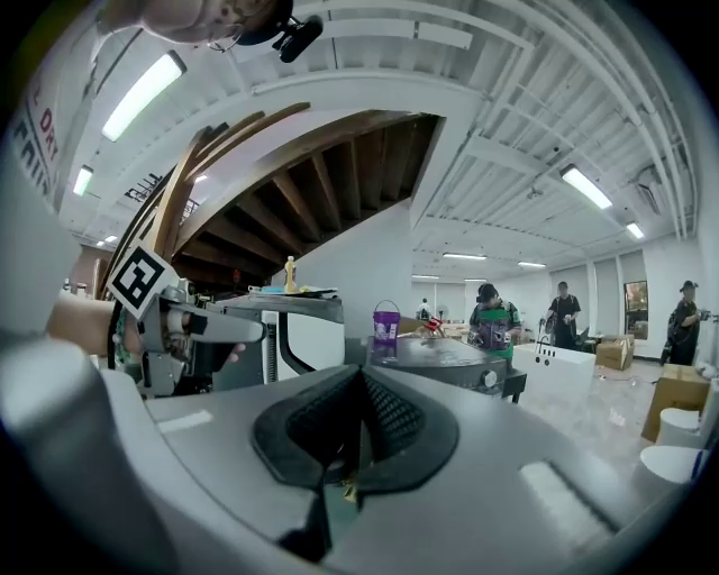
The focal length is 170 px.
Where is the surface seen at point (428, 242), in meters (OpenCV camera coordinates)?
(1.519, -0.955, 3.737)

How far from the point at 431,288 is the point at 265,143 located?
5.759 m

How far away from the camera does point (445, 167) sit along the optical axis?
136.4 cm

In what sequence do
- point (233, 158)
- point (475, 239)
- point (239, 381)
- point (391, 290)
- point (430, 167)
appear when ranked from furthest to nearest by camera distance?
point (475, 239) > point (391, 290) > point (430, 167) > point (233, 158) > point (239, 381)

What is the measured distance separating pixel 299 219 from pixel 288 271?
0.723 meters

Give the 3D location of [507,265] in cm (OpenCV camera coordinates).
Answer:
(409.1, -50.1, 397.0)

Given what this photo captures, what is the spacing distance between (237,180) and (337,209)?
104.5 centimetres

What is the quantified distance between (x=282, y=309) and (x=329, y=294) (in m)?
0.386

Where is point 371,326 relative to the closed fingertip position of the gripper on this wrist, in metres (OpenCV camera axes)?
(0.108, 0.465, 1.902)

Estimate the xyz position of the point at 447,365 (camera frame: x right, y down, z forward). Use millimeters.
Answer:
(315, 306, 559)

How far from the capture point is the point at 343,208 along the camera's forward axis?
5.810 feet

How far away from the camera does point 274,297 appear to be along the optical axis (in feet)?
2.506

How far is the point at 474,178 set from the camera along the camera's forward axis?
5.478ft

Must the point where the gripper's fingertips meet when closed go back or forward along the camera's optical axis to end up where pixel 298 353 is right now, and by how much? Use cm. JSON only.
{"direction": "forward", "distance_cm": 57.5}

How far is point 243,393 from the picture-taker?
2.46 inches

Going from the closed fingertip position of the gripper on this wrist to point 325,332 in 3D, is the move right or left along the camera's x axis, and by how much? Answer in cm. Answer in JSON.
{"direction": "left", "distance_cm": 16.3}

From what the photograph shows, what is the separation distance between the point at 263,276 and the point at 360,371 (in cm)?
223.9

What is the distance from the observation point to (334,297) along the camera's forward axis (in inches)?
38.96

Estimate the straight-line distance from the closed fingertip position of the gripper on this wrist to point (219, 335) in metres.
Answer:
0.141

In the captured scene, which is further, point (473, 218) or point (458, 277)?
point (458, 277)

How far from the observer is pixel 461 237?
327.8 centimetres

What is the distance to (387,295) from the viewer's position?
2042 millimetres

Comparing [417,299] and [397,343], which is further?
[417,299]

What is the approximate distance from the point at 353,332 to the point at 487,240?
11.418 feet

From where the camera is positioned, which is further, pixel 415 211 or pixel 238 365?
pixel 415 211

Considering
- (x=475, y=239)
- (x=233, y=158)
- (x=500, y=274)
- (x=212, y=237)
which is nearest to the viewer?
(x=233, y=158)

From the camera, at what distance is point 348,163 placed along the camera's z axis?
1113 millimetres
